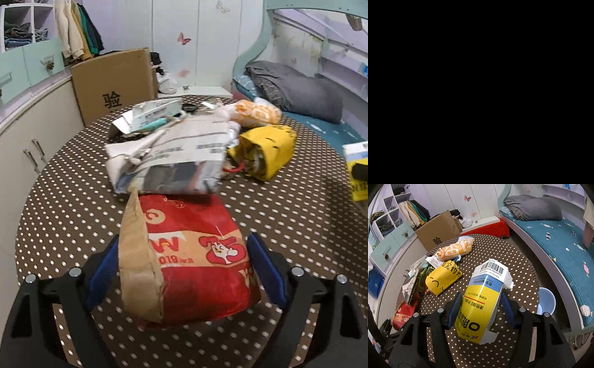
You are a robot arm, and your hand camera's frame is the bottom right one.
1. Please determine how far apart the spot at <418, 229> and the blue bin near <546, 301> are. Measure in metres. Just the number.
1.542
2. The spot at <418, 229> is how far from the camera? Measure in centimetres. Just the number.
77.4
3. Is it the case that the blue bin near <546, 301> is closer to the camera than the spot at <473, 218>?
yes
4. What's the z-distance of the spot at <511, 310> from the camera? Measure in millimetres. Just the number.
78
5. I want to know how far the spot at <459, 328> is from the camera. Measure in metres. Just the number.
0.092
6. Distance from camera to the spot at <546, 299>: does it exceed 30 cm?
yes
